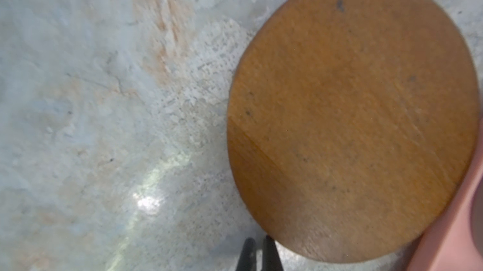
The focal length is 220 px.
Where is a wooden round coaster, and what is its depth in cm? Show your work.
Location: (352, 118)
Opposite edges: (229, 164), (478, 109)
Apparent size = sqrt((478 - 229)**2 + (164 - 109)**2) = 255 px
Actual size ~ 10.7 cm
Distance from the camera = focal length * actual size / apparent size = 220 * 10.7 / 255 = 9.2 cm
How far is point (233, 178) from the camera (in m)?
0.092
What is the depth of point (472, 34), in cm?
9.7
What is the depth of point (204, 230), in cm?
9.4
